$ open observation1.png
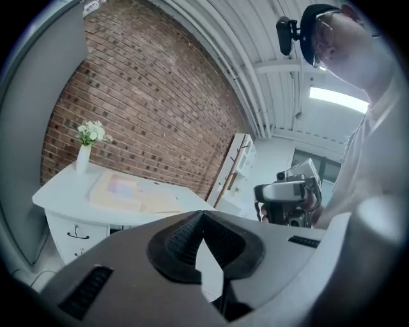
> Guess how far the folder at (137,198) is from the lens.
19.9 inches
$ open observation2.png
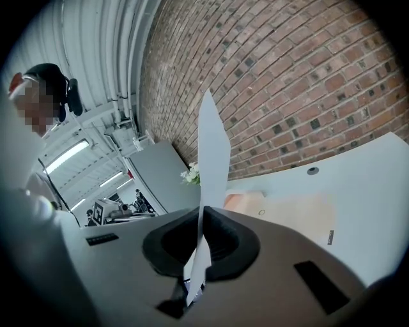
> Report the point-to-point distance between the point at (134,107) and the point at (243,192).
96.4 inches
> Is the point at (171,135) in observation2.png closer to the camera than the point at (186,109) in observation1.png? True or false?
false
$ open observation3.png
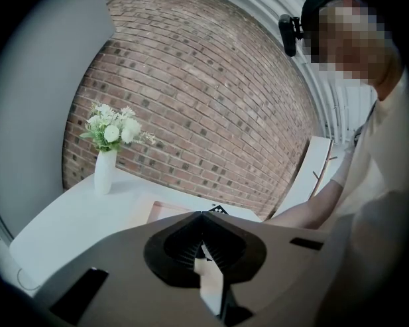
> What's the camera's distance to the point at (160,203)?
14.8 inches
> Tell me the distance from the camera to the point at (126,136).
8.7 inches
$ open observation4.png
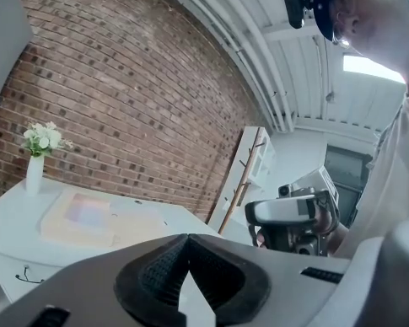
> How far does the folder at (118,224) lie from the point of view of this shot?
18.0 inches
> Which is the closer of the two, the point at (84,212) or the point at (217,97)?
the point at (84,212)
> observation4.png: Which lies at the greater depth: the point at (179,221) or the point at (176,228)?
the point at (179,221)
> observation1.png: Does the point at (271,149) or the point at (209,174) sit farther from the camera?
the point at (271,149)
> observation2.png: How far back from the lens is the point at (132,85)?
45.4 inches
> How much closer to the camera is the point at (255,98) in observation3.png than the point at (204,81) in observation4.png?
20.8 inches
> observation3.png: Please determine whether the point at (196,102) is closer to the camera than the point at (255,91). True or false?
true
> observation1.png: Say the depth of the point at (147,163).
34.6 inches
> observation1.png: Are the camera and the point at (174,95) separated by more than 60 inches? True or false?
false
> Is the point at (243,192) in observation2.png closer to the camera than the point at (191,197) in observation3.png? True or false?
true
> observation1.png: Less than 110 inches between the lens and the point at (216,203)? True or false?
true
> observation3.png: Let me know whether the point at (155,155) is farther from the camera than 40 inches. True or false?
false
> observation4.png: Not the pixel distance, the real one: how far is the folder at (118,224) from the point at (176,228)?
13.0 inches
